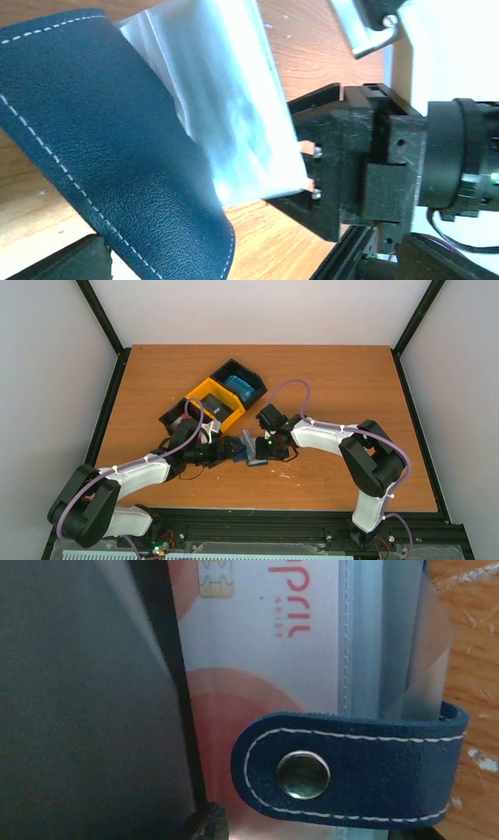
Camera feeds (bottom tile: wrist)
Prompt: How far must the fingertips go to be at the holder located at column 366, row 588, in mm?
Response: 57 millimeters

